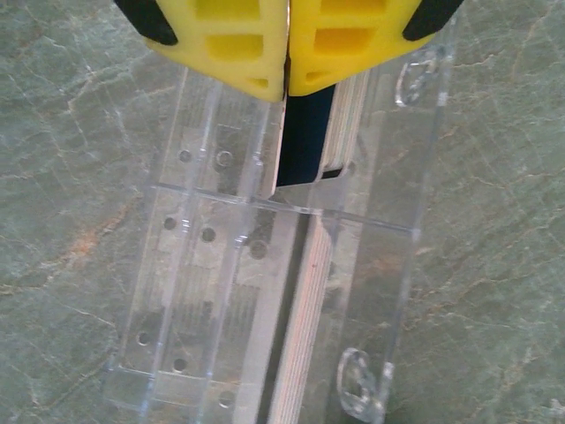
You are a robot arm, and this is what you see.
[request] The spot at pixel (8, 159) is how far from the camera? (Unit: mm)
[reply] 181 mm.
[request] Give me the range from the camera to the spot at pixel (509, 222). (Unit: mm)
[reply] 195 mm.
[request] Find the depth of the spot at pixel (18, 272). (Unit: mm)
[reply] 180 mm.
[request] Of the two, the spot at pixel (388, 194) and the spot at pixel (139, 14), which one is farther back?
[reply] The spot at pixel (388, 194).
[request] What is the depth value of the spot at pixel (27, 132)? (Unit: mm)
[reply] 182 mm.
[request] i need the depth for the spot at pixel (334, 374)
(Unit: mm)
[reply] 188 mm.
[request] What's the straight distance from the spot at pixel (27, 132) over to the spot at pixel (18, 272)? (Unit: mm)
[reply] 74 mm.
